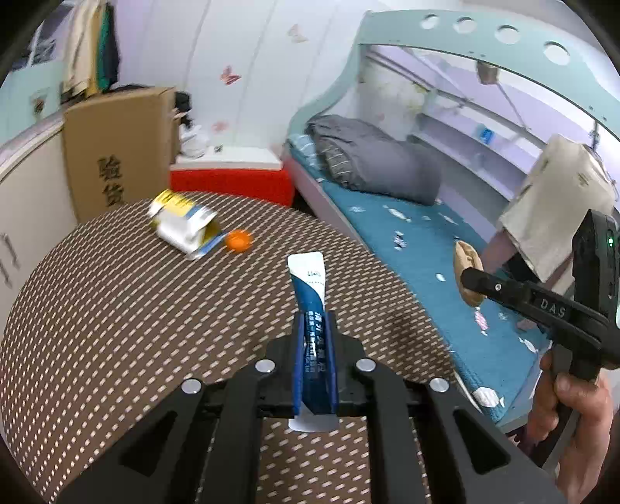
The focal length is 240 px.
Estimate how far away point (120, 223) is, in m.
0.256
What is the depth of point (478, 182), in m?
1.422
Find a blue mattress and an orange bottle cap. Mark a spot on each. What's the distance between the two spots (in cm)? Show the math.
Blue mattress: pixel (494, 358), depth: about 61.2 cm
Orange bottle cap: pixel (237, 240), depth: about 28.5 cm
Offset across the image: about 83.4 cm
Depth offset = 61.2 - 28.5 = 32.7 cm
Distance = sqrt(offset across the image^2 + depth offset^2) = sqrt(83.4^2 + 32.7^2) = 89.6 cm
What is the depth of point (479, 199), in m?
1.448
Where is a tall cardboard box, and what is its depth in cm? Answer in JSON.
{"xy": [121, 170], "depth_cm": 64.5}
